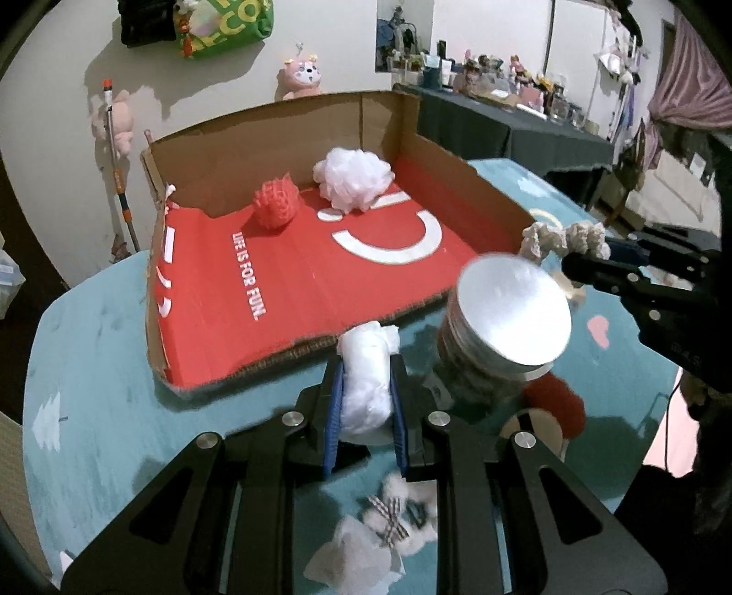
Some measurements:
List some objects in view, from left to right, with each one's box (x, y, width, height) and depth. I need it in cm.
red cardboard box: [146, 92, 387, 299], 25.6 cm
red mesh ball: [253, 173, 48, 57], 28.4 cm
pink plush toy: [283, 55, 39, 45], 79.2 cm
crumpled white tissue: [313, 148, 82, 65], 31.7 cm
crumpled white tissue: [337, 321, 62, 124], 10.8 cm
crumpled white tissue: [363, 472, 75, 85], 15.1 cm
silver lidded jar: [435, 253, 136, 158], 9.9 cm
crumpled white tissue: [519, 221, 91, 43], 13.7 cm
red mesh ball: [524, 373, 62, 66], 17.4 cm

